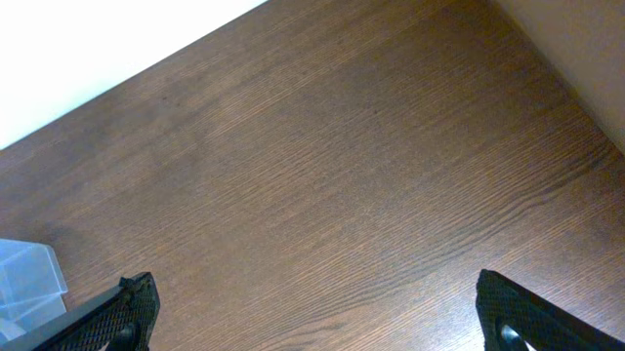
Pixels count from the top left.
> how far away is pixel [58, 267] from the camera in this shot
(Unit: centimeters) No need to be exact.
About 39cm.
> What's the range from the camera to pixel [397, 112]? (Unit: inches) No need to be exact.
About 16in.
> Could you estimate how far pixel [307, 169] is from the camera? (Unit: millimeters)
About 393mm.
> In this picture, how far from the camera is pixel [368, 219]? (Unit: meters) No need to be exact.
About 0.37m.
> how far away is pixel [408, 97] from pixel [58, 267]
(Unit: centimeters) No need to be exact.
About 49cm.
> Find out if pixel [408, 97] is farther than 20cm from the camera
Yes.
